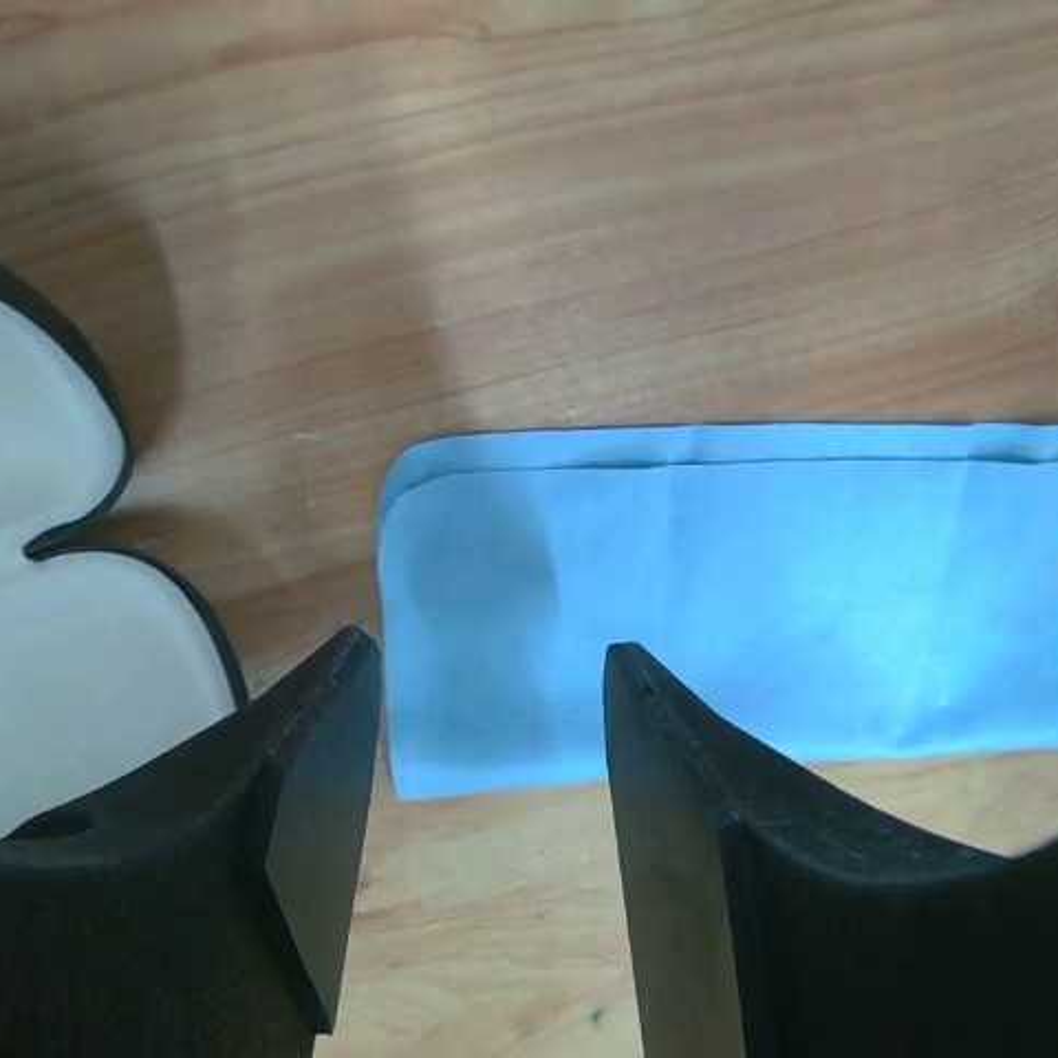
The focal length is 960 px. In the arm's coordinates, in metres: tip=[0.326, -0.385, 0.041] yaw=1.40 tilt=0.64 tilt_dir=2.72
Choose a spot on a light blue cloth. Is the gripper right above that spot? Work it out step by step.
Light blue cloth: pixel (834, 563)
Going straight down, the gripper lands at: (464, 607)
Offset right in the picture ≈ 0.071 m
Offset up in the picture ≈ 0.006 m
Picture right, in the arm's axes = (cos(yaw), sin(yaw)) = (cos(1.40), sin(1.40)) = (0.170, 0.985)
Picture up, in the arm's axes = (-sin(yaw), cos(yaw)) = (-0.985, 0.170)
Move = offset right × picture right + offset up × picture up = 0.071 × (0.170, 0.985) + 0.006 × (-0.985, 0.170) = (0.006, 0.071) m
New position = tip + move = (0.326, -0.385) + (0.006, 0.071) = (0.332, -0.314) m
Distance to move = √(0.006² + 0.071²) = 0.071 m
Lined up (within 0.02 m)? 0.071 ≥ 0.02, so no
